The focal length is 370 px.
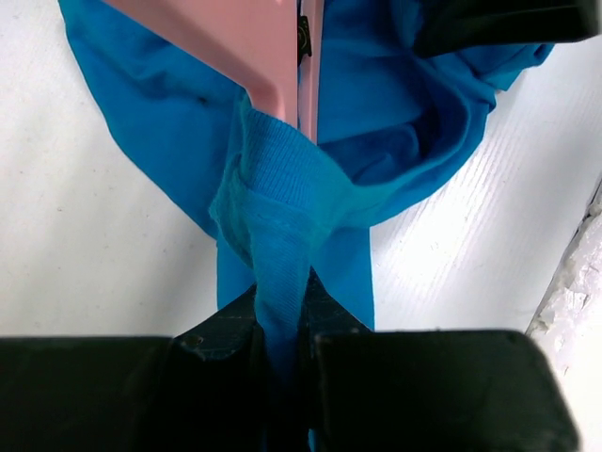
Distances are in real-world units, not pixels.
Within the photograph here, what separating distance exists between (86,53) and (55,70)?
0.033m

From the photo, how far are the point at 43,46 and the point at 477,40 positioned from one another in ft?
0.986

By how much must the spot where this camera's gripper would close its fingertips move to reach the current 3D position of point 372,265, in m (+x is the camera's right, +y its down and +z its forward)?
(0.059, 0.010, 0.135)

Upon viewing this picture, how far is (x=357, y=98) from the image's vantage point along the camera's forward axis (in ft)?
0.739

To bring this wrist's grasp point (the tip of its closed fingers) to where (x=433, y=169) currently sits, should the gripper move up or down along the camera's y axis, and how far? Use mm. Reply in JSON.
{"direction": "up", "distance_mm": 56}

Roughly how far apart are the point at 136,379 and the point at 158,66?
10.63 inches

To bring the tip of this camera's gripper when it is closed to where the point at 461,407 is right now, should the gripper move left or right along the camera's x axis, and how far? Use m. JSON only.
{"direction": "right", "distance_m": 0.019}

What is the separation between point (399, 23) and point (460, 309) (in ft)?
0.681

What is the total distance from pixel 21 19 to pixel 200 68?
0.491ft

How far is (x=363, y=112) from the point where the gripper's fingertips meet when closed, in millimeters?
127

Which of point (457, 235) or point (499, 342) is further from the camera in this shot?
point (457, 235)

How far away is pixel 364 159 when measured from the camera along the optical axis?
9.40 inches

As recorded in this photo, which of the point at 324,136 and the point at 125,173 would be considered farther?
the point at 125,173

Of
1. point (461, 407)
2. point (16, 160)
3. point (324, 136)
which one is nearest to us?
point (461, 407)

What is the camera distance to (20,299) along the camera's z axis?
277mm

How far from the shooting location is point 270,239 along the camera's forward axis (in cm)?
9.0

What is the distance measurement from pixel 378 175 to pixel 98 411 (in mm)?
223

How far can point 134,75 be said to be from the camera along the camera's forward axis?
0.257 meters

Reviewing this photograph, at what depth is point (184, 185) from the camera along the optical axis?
27.2 cm

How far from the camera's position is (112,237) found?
278mm

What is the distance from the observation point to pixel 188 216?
28.0 cm

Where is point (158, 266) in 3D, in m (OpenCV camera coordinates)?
(-0.111, 0.026, 0.279)

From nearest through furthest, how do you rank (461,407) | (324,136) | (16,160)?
(461,407)
(324,136)
(16,160)

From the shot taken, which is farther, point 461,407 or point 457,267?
point 457,267

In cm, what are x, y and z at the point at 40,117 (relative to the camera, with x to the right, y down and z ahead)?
(-19.9, -8.6, 27.5)

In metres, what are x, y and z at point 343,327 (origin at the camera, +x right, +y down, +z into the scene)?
(0.009, 0.021, 0.082)

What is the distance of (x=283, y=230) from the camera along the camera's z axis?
3.59 inches
